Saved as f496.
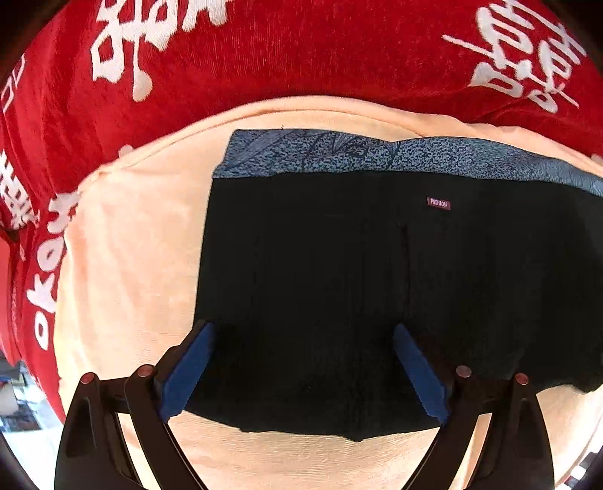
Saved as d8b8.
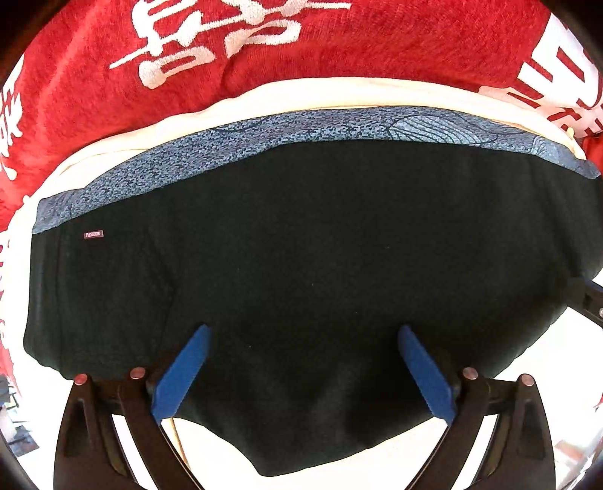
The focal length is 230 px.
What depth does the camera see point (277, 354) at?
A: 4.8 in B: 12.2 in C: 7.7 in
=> A
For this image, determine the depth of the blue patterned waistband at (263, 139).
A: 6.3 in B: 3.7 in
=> A
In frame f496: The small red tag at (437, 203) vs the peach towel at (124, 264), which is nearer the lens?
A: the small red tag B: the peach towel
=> A
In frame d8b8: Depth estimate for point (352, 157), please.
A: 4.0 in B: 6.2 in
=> B
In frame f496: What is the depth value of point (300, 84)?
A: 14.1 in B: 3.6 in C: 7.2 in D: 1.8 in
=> C
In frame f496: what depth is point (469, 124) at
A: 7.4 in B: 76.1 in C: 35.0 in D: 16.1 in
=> A
